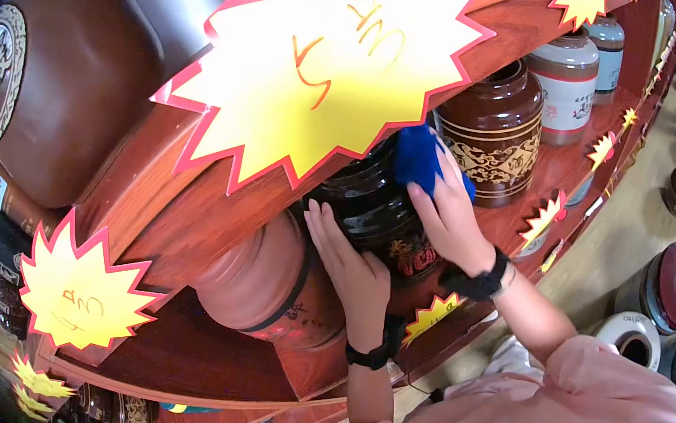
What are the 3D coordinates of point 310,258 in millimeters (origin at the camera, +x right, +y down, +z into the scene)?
(-35, 58, 346)

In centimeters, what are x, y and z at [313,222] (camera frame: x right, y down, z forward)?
(-2.9, 1.2, 32.6)

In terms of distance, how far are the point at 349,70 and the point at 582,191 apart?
1101 millimetres

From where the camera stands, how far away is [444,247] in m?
0.277

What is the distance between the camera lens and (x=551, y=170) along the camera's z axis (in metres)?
0.462

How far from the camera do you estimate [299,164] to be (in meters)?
0.128

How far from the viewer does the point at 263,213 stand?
144 millimetres

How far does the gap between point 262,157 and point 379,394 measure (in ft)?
1.193

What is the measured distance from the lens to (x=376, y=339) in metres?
0.330

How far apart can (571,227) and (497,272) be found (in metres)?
0.978

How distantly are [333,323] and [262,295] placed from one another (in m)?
0.158

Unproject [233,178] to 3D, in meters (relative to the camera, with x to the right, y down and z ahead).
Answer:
(-0.046, -0.014, 0.115)

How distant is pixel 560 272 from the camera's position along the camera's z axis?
111.8 centimetres

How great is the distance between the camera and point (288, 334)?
1.152ft

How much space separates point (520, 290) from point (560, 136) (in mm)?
457

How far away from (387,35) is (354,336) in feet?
1.085

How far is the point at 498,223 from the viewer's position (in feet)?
1.534

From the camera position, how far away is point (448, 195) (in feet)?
0.868
